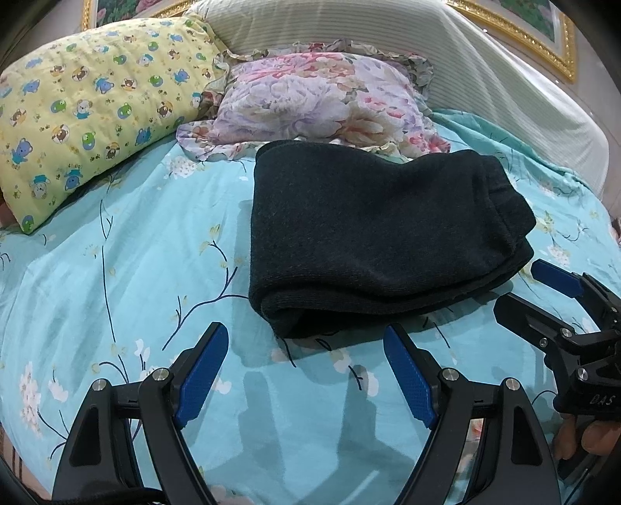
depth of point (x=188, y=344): 14 centimeters
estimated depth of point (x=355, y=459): 9 centimeters
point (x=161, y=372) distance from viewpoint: 7 centimeters
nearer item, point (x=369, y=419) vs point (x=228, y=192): point (x=369, y=419)
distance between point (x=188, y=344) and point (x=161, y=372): 8 centimeters
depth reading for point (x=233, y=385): 12 centimeters
